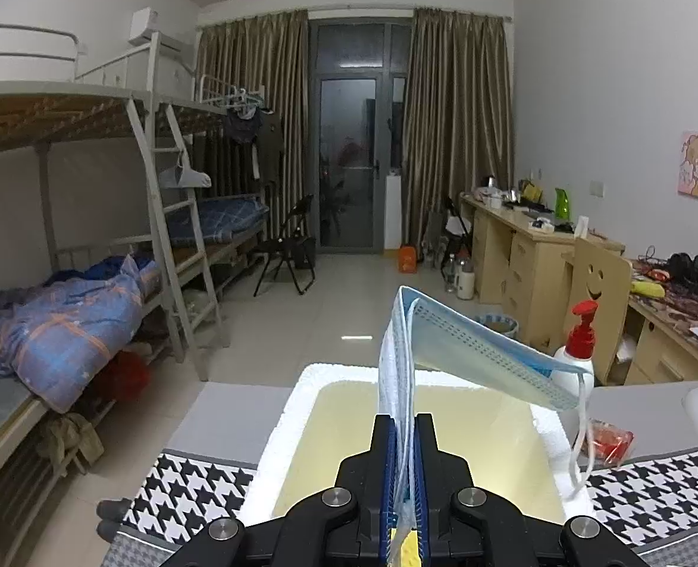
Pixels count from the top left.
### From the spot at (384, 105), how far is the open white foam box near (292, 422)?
Approximately 148.5 inches.

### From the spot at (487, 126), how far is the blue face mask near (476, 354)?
Approximately 145.2 inches.

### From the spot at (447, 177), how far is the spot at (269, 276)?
Approximately 76.4 inches.

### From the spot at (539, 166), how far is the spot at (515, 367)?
Approximately 121.2 inches.

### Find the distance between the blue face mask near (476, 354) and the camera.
The depth is 5.5 inches.

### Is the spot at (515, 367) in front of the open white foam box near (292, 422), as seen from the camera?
yep

